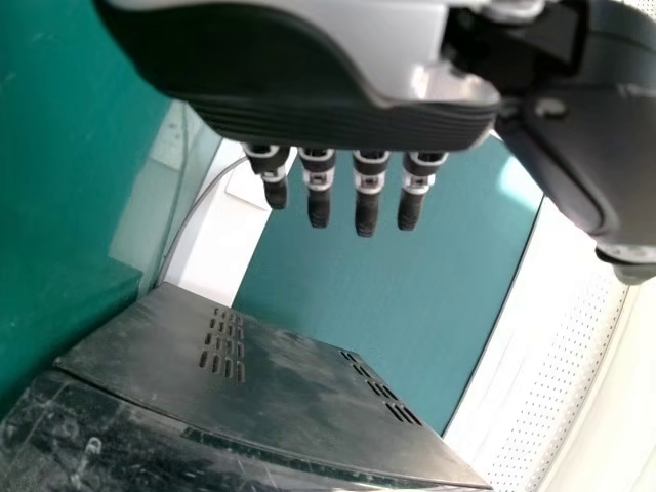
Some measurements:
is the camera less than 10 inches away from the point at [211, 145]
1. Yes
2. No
2. No
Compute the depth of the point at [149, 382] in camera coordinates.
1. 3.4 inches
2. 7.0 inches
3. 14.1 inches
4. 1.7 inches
2. 7.0 inches
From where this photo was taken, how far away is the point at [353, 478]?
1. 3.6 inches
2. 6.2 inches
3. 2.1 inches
2. 6.2 inches
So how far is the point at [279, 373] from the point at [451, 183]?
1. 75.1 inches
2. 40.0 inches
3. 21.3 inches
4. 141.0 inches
3. 21.3 inches
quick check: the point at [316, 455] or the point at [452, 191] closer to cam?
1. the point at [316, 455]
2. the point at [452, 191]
1. the point at [316, 455]
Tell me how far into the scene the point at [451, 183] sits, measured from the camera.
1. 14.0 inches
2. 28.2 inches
2. 28.2 inches
